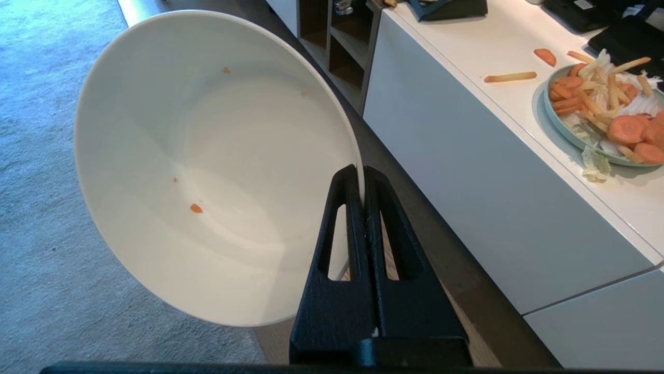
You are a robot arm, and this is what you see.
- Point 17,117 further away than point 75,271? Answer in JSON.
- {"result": true}
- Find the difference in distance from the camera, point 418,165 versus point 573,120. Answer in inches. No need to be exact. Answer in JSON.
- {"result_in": 11}
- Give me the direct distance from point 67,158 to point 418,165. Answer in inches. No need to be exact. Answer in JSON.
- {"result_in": 36}
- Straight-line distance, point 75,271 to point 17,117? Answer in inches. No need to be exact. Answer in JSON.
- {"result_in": 22}
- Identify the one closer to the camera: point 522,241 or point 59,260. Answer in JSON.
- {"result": "point 522,241"}
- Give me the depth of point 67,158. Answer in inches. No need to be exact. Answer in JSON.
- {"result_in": 36}
